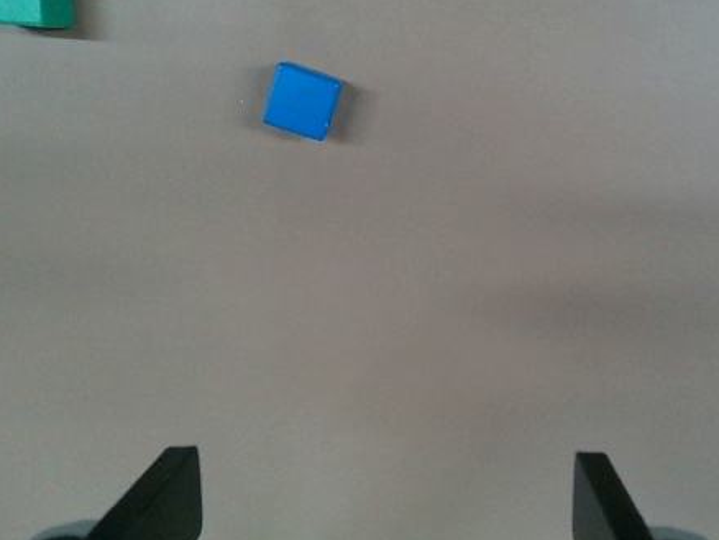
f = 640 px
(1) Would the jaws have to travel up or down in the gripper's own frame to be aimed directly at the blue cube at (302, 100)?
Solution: To aim directly at the blue cube at (302, 100), the end effector must shift, in its own frame, up.
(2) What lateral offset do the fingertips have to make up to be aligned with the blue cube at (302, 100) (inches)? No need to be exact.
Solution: 4 in to the left to line up with the blue cube at (302, 100).
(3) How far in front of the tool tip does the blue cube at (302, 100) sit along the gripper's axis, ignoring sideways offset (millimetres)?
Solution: Still 354 mm.
